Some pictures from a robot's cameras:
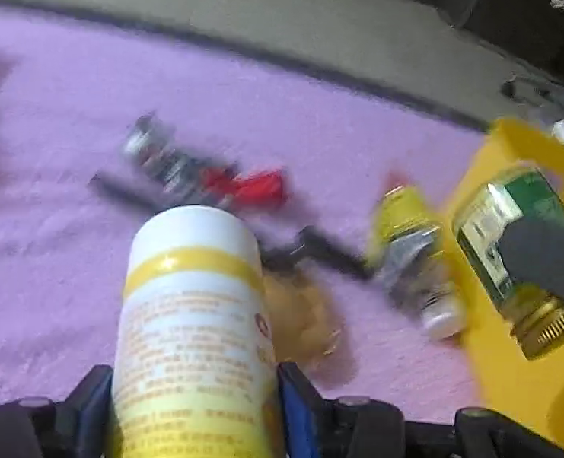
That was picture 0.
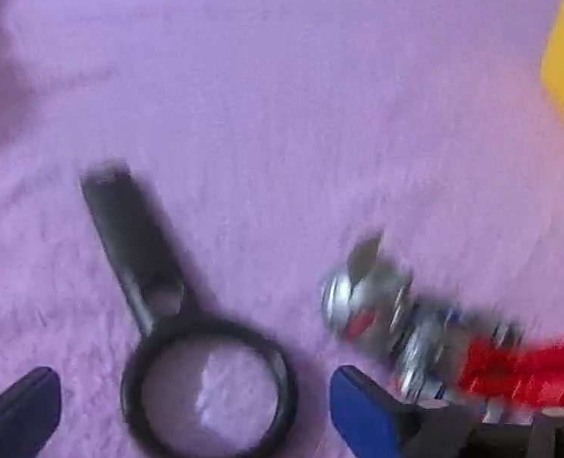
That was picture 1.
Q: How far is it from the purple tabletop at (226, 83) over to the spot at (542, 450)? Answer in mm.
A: ~255 mm
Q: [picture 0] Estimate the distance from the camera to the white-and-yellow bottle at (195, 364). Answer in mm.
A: ~118 mm
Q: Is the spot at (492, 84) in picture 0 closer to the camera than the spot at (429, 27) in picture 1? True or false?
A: false
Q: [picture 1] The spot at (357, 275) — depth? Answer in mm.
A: ~206 mm
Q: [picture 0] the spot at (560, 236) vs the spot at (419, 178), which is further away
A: the spot at (419, 178)
